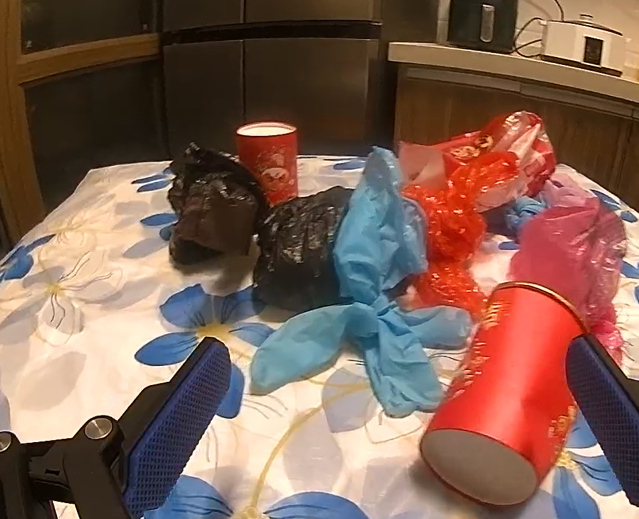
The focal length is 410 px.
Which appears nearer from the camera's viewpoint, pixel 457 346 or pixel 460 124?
pixel 457 346

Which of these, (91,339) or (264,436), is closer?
(264,436)

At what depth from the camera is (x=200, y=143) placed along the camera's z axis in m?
1.193

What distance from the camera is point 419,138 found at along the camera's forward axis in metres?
1.025

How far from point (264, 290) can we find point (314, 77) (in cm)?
82.4

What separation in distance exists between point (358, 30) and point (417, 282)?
2.577ft

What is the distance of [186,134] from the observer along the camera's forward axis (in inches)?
47.49

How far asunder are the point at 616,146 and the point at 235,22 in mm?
1042

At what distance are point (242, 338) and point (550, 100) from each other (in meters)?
0.932

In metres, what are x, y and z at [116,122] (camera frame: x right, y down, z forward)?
(-0.670, -0.415, 1.149)

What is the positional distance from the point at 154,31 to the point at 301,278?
1287mm

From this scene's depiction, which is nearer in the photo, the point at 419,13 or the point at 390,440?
the point at 390,440

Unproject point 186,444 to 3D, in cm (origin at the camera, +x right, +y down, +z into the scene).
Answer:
(-3.4, 4.5, 9.0)

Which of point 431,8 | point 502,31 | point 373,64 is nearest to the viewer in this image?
point 373,64

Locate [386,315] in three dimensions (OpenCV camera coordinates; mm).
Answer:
(37, 31, 224)

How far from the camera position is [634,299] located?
256 millimetres

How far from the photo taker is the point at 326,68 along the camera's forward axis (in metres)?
0.906

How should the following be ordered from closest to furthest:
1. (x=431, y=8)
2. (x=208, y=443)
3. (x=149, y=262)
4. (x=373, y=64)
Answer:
(x=208, y=443) → (x=149, y=262) → (x=373, y=64) → (x=431, y=8)

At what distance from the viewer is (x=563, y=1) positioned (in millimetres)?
1045

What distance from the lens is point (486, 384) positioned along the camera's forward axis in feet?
0.465

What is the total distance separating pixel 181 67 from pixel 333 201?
3.575ft

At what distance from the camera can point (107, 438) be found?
2.76 inches

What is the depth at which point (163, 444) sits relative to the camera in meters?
0.080
